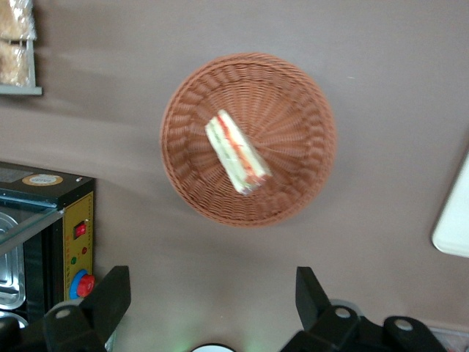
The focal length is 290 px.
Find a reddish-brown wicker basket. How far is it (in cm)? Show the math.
Pixel: (293, 96)
Endpoints: (186, 202), (310, 78)
Span in the image = sqrt((310 - 186)**2 + (202 - 78)**2) = 175 px
Actual span ~ 29.3 cm
Distance from the camera = focal length * actual span / span in the image = 290 * 29.3 / 175 = 48.6 cm
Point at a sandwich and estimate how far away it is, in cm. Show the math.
Pixel: (236, 152)
Endpoints: (221, 162), (248, 141)
Span in the image = sqrt((248 - 221)**2 + (162 - 141)**2) = 34 px
Actual span ~ 5.4 cm
Distance from the camera = focal length * actual span / span in the image = 290 * 5.4 / 34 = 46.1 cm
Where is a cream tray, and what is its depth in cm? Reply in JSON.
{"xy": [454, 221], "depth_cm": 54.7}
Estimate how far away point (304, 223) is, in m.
0.571
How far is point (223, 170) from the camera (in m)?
0.532
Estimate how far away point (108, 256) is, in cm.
61.7
